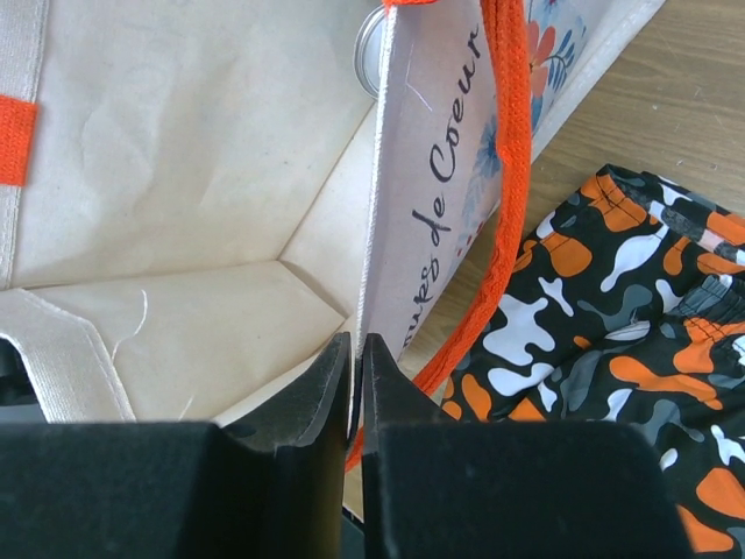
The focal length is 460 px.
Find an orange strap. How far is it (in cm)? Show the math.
Location: (16, 142)
Edges: (18, 100), (18, 185)
Size in the image = 185 - 100 = 85 px
Real size: about 3.5 cm
Depth = focal length * real size / size in the image = 460 * 3.5 / 85 = 18.9 cm
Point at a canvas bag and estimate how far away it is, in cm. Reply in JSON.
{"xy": [215, 209], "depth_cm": 29.4}
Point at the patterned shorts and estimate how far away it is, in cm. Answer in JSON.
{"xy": [617, 325], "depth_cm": 28.0}
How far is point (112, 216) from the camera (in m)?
0.234
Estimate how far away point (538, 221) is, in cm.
31.6
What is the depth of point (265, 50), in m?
0.265
